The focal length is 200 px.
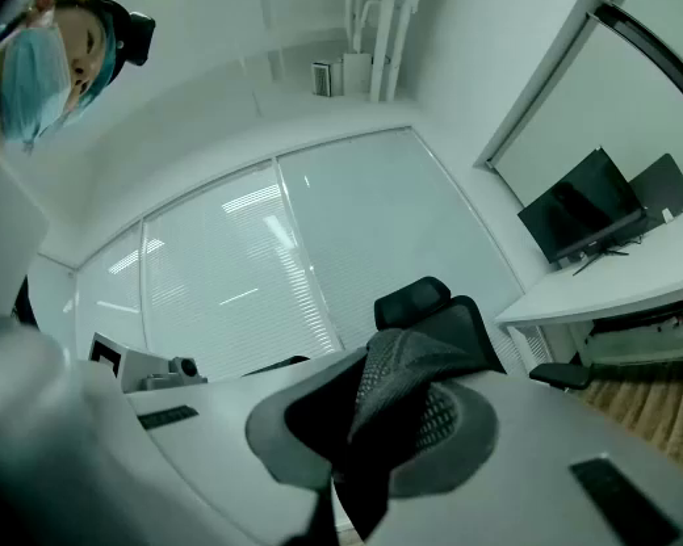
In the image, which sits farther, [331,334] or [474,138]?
[474,138]

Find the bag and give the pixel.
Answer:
(405, 372)

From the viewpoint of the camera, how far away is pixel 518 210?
1165mm

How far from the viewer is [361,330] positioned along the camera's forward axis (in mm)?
1038

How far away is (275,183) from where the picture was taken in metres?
1.310

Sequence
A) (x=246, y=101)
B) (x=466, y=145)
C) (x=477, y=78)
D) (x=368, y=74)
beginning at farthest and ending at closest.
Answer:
(x=246, y=101) > (x=368, y=74) > (x=466, y=145) > (x=477, y=78)

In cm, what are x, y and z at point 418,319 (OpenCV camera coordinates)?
(33.7, 21.5, 84.3)

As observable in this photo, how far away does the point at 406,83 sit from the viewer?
1.550 meters

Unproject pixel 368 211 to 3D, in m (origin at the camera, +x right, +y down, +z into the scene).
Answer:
(0.167, -0.390, 1.225)

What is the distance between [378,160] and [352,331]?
121.5cm

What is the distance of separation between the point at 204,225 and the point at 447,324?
158.1 cm

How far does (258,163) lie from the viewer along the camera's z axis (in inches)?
53.73

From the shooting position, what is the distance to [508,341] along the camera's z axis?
951 mm

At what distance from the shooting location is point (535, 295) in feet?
2.773

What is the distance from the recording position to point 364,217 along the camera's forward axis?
3.992 feet

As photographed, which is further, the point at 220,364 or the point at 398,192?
the point at 398,192

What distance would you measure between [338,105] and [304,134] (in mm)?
543

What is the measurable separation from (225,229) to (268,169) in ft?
1.748
